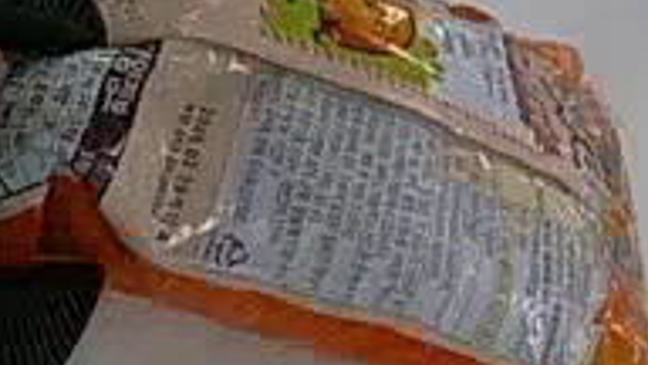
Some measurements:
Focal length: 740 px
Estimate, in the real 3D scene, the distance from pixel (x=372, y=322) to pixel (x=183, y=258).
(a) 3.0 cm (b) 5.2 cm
b
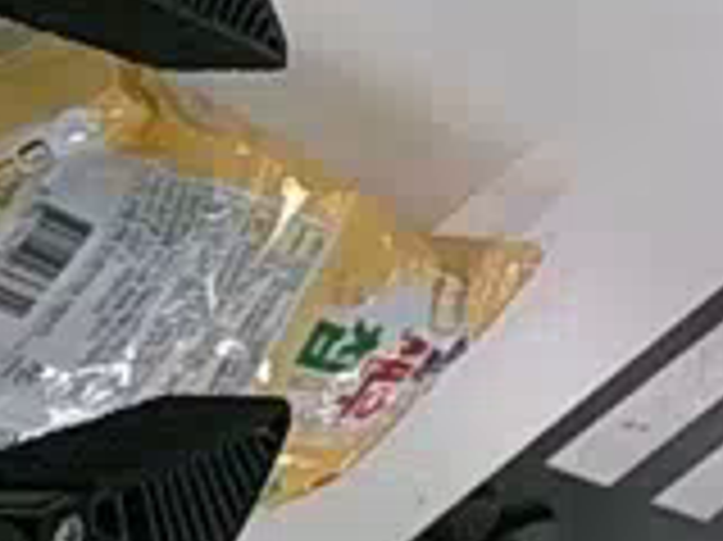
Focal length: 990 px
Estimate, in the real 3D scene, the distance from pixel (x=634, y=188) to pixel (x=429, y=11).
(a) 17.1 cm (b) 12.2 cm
a
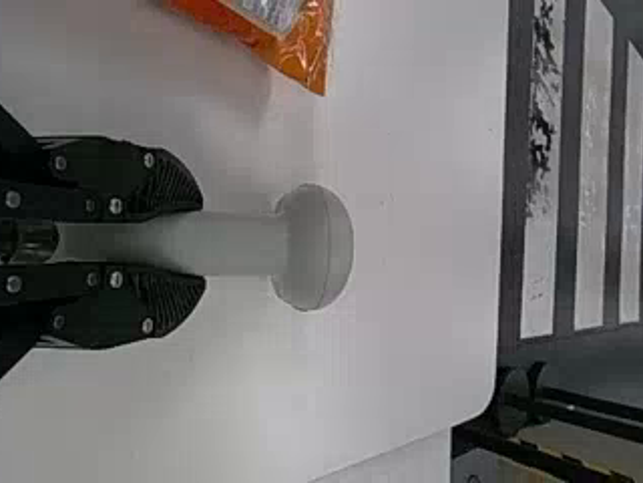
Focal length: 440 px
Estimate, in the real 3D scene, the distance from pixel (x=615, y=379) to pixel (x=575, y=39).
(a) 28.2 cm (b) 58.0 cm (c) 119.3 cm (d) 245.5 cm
d
